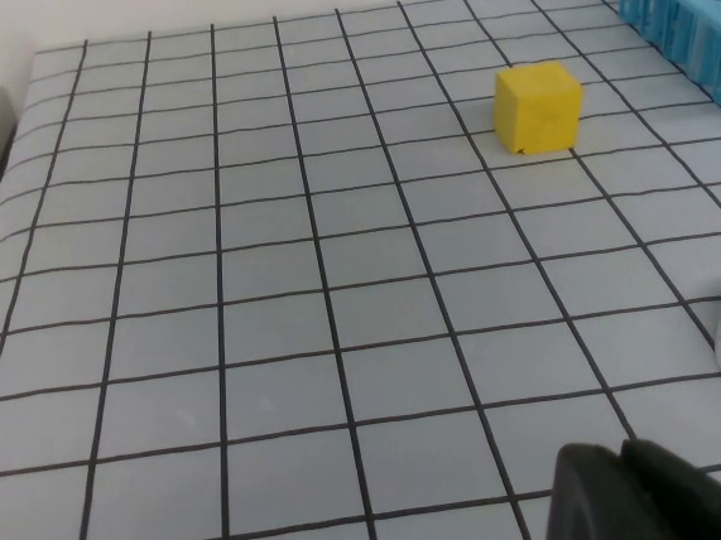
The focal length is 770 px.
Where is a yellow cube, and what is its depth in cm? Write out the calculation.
Pixel: (538, 106)
Edge pixels: (537, 63), (537, 153)
Span in pixels = 153 - 63 = 90 px
Real span ≈ 5.1 cm
Distance = focal length × real span / span in pixels = 770 × 5.1 / 90 = 43.6 cm
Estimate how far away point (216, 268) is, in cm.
38.8
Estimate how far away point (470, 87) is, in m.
0.53
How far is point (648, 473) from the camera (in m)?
0.10
